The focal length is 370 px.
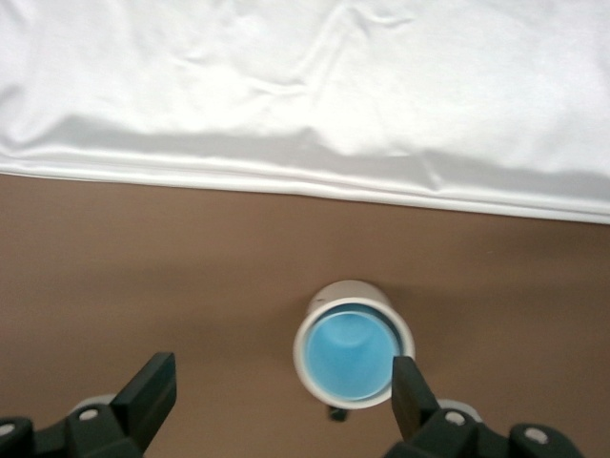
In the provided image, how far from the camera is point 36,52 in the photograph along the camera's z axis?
37.7cm

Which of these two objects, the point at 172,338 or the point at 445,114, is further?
the point at 172,338

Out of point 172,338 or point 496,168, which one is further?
point 172,338

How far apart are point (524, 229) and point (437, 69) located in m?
0.175

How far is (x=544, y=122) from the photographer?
34.2cm

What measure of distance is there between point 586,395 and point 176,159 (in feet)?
1.555

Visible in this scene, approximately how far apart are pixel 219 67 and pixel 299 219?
0.560 ft

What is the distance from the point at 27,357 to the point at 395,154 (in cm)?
46.1

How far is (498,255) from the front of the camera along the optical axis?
1.183ft

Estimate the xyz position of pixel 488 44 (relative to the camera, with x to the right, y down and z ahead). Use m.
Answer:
(0.168, -0.175, 0.341)

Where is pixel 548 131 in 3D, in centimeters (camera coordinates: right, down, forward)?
(22.5, -9.5, 34.3)

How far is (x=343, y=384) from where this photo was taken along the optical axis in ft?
1.041

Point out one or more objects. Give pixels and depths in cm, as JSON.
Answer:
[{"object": "white cloth", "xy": [305, 86], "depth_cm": 35.9}, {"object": "white mug", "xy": [355, 343], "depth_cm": 36.2}]

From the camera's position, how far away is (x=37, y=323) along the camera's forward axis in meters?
0.410

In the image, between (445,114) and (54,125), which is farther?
(54,125)

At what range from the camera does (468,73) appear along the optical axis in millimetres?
345

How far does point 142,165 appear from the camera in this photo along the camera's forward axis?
14.80 inches

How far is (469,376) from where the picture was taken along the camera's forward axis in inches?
14.74
